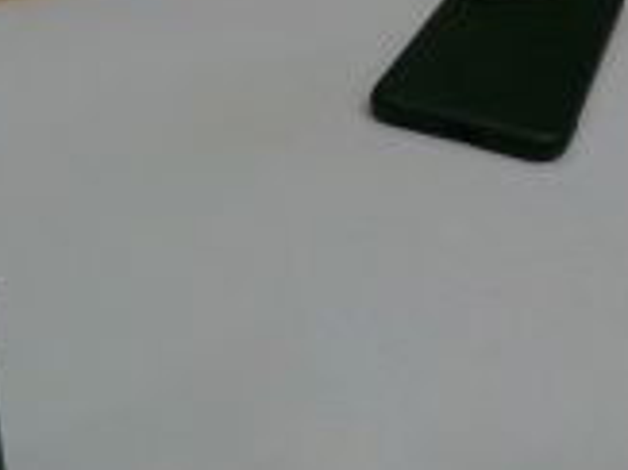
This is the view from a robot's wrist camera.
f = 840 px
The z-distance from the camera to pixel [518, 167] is 31 centimetres.
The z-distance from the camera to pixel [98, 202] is 28 centimetres.
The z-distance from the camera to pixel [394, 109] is 32 centimetres.
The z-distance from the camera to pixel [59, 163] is 30 centimetres.
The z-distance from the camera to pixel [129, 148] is 31 centimetres.
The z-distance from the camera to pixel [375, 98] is 33 centimetres.
